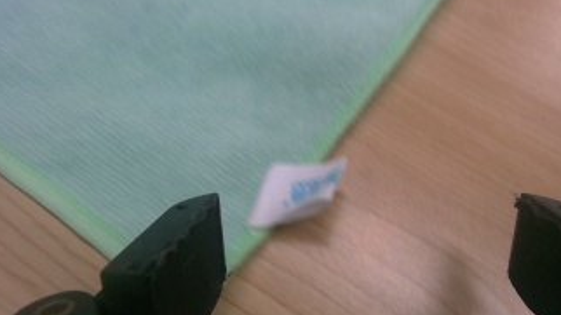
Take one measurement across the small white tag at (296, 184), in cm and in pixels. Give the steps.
Physical size: about 2.0 cm
Opposite edges: (295, 164), (300, 218)
Apparent size = sqrt((300 - 295)^2 + (218 - 164)^2) = 54 px
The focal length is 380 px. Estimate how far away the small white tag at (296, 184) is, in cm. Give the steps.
Distance from the camera = focal length * physical size / apparent size = 380 * 2.0 / 54 = 14.1 cm
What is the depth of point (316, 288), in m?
0.12
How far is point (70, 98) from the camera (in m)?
0.15
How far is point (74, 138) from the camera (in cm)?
14.1
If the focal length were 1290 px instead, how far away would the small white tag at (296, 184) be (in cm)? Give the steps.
Distance from the camera = focal length * physical size / apparent size = 1290 * 2.0 / 54 = 47.8 cm
